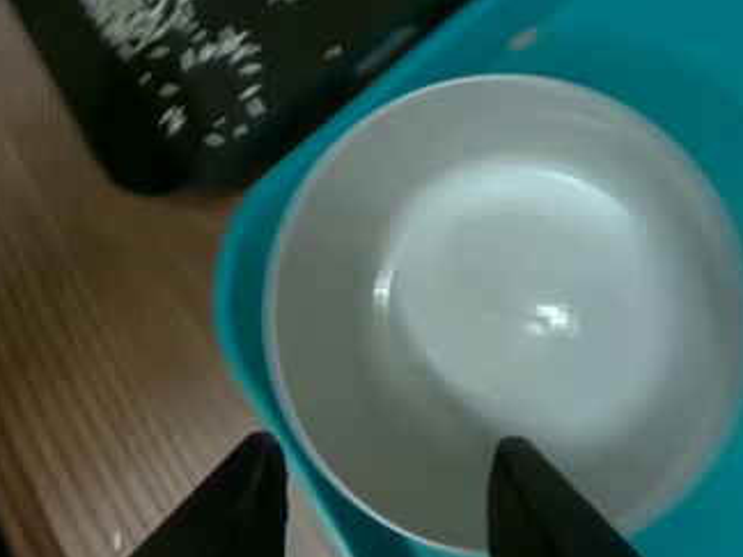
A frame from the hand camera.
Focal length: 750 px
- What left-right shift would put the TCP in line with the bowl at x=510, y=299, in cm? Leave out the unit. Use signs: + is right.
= 3.8
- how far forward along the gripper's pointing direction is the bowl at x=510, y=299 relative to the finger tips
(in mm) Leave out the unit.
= 124
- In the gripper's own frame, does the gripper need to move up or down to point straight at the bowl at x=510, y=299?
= down
